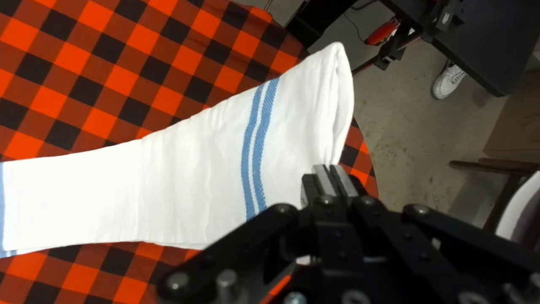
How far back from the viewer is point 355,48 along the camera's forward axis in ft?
4.900

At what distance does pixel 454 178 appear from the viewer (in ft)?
5.369

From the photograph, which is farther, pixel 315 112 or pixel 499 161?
pixel 499 161

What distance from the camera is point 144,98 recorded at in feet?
1.767

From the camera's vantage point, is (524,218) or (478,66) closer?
(478,66)

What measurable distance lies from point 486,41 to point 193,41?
0.483 metres

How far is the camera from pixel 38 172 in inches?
17.89

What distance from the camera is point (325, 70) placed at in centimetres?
19.0

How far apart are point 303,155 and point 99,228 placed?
1.245 feet

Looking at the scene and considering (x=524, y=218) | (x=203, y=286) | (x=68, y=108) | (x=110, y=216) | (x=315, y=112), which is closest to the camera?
(x=203, y=286)

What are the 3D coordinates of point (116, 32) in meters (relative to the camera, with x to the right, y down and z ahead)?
(-0.265, -0.207, 0.532)

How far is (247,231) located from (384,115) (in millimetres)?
1554

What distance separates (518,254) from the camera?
0.098 m

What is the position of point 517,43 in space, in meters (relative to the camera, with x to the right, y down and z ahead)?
(0.395, -0.175, 0.496)

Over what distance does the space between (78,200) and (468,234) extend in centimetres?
48.6

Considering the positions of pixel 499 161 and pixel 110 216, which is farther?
pixel 499 161

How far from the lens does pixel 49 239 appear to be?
1.479ft

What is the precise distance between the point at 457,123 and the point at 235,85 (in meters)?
1.503

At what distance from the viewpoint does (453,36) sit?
464mm

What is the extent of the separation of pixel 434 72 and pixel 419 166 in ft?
1.649

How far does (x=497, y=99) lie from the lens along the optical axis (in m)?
1.708

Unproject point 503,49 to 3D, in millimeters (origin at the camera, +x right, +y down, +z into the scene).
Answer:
(366, -164, 488)

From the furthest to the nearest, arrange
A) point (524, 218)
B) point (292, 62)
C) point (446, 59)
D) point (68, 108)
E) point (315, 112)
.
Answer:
point (446, 59), point (524, 218), point (292, 62), point (68, 108), point (315, 112)
